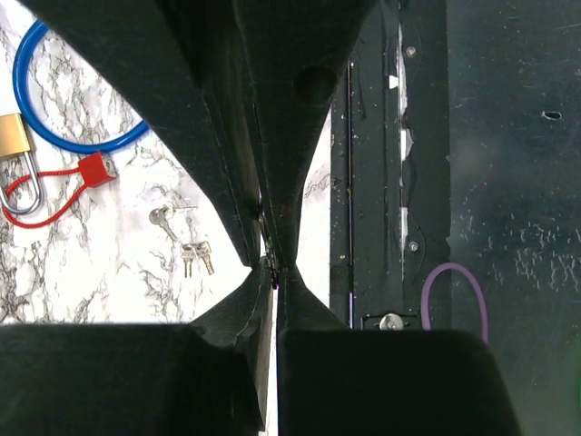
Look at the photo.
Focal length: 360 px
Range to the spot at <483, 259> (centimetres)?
44.7 centimetres
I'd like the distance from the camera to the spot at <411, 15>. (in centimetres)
43.8 centimetres
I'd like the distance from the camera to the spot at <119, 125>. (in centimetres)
42.4 centimetres
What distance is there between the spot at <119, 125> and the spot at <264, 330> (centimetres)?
42.0 centimetres
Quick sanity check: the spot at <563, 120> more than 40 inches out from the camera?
No
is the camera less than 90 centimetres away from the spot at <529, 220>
Yes
